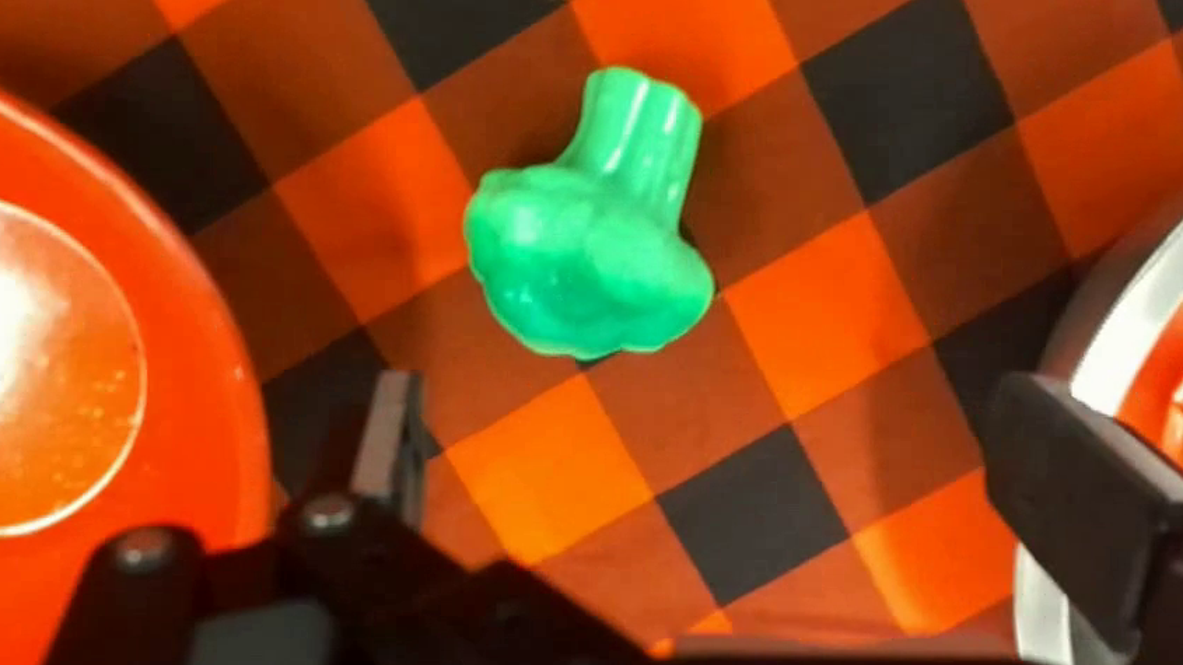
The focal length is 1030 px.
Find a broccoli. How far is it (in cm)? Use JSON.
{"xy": [592, 275], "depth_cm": 19.9}
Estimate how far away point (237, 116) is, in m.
0.24
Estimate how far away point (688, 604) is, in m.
0.28
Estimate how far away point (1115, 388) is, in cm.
18.9
